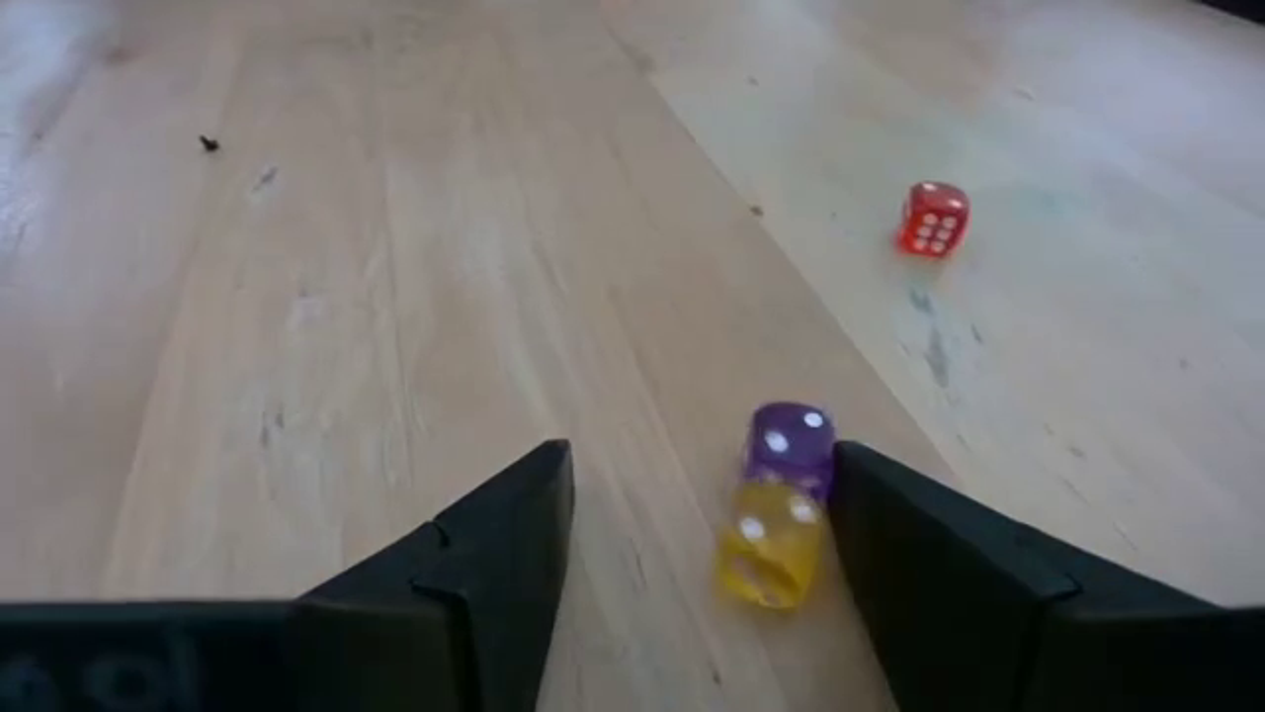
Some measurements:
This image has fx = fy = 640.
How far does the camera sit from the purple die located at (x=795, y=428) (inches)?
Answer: roughly 4.1 in
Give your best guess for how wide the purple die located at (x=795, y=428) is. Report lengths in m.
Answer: roughly 0.014 m
